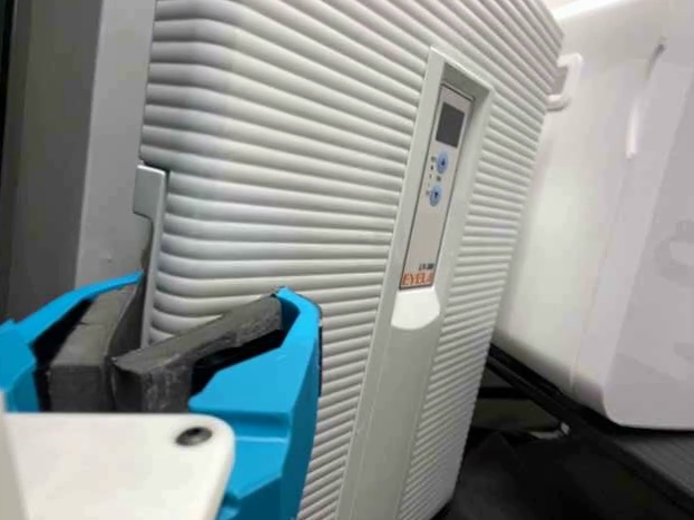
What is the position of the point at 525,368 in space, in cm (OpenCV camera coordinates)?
(18.8, 11.4, 53.5)

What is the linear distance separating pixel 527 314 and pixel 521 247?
71mm

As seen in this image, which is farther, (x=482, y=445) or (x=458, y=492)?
(x=482, y=445)

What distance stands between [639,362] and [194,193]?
0.41 m

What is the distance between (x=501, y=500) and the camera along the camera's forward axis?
20.50 inches

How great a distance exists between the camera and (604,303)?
1.417ft

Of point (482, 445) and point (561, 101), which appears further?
point (482, 445)

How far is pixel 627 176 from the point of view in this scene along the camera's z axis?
0.43m

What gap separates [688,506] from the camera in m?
0.34

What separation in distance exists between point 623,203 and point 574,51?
0.18m

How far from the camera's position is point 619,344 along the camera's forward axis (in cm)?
41.8

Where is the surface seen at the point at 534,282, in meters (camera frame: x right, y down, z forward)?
(0.190, 0.023, 0.511)

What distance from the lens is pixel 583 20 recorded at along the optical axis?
0.50 metres

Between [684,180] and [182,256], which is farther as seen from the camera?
[684,180]

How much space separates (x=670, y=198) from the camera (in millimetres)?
403

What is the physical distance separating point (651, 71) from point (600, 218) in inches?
4.99

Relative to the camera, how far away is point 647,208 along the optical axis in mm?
407

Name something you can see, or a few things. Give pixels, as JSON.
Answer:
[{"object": "grey edge handle", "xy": [152, 208]}]
